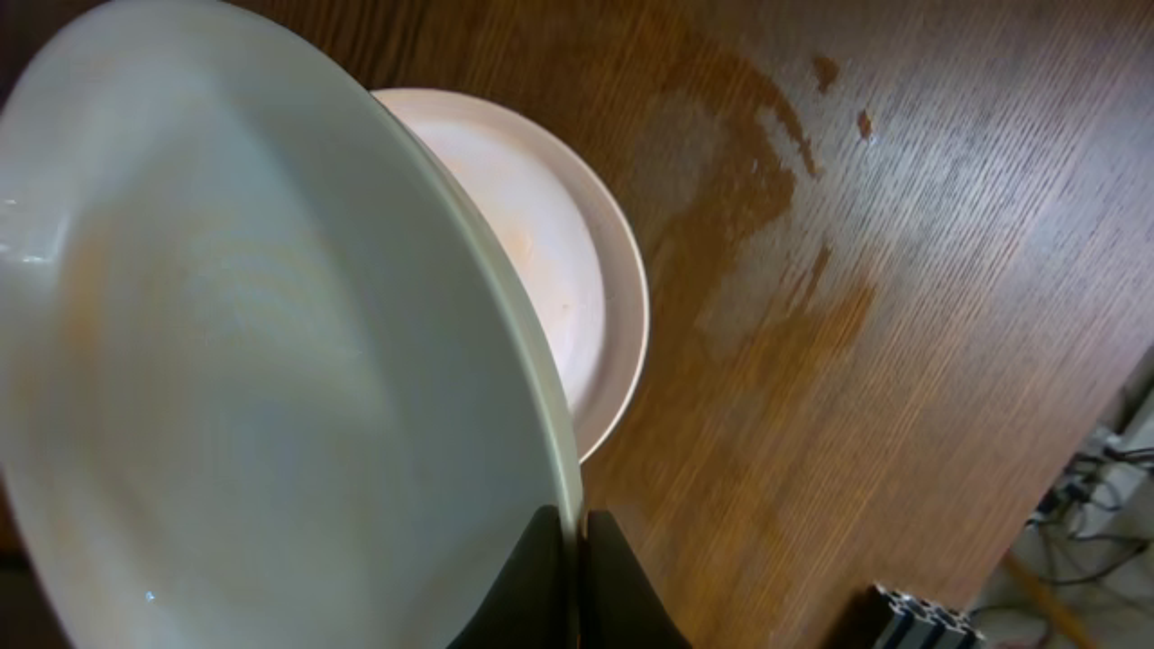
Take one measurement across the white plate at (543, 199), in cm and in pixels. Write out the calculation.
Real size ≈ 14.8 cm
Opposite edges: (465, 96), (632, 389)
Size in the image = sqrt((632 - 465)^2 + (389 - 96)^2) = 337 px
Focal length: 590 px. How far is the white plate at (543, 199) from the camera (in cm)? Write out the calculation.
Distance from the camera = focal length * real size / size in the image = 590 * 14.8 / 337 = 25.9 cm
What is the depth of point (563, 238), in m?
0.263
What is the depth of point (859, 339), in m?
0.283
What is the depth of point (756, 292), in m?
0.274
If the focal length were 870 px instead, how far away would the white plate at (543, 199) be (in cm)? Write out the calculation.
Distance from the camera = focal length * real size / size in the image = 870 * 14.8 / 337 = 38.2 cm
